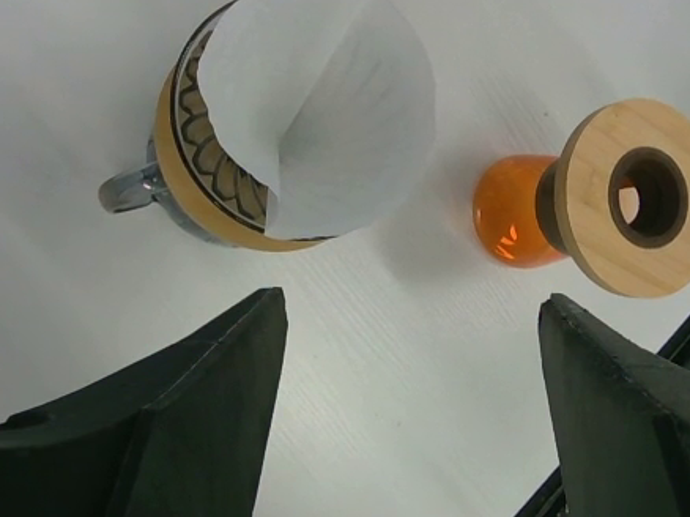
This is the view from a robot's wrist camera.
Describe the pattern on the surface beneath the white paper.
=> It has dark, overlapping scalloped lines that look like petals, inside a dark-edged rim.
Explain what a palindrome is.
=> A palindrome is a word or phrase that reads the same forwards and backwards, such as 'level'.
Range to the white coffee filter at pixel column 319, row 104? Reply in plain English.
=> I'd estimate 30.9 cm.
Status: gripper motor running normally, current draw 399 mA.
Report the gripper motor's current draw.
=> 399 mA
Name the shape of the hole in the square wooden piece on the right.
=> The wooden piece is actually round rather than square, and its hole is circular.
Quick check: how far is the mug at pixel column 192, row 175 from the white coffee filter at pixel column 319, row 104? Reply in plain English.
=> Best guess: 8.4 cm.
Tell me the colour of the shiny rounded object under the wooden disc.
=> It is a bright, glossy orange.
